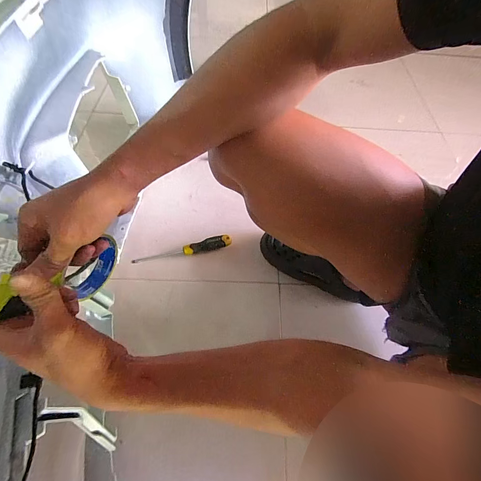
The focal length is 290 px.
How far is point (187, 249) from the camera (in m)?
0.690
